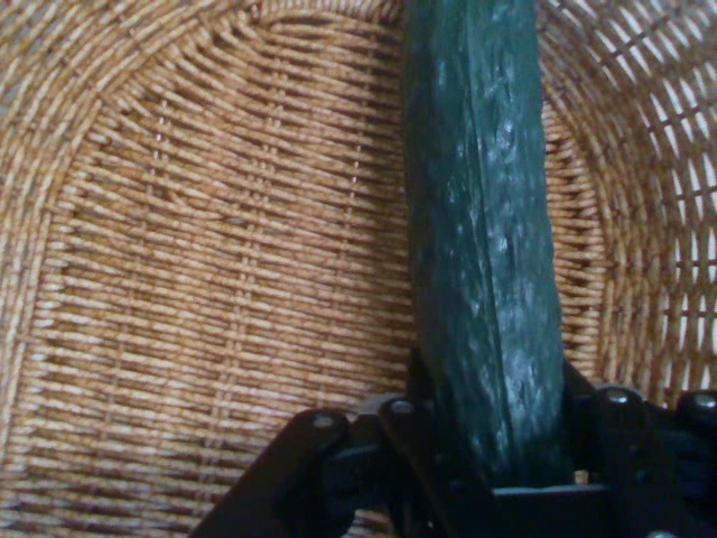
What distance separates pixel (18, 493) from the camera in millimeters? Around 194 mm.
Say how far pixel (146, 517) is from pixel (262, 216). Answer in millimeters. Around 94 mm.
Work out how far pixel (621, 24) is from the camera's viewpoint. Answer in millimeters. Around 210 mm.
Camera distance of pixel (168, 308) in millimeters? Around 205 mm.
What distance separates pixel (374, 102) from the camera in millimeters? Around 216 mm.
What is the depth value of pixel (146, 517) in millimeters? Around 197 mm.
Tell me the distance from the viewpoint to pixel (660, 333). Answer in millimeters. Around 211 mm.
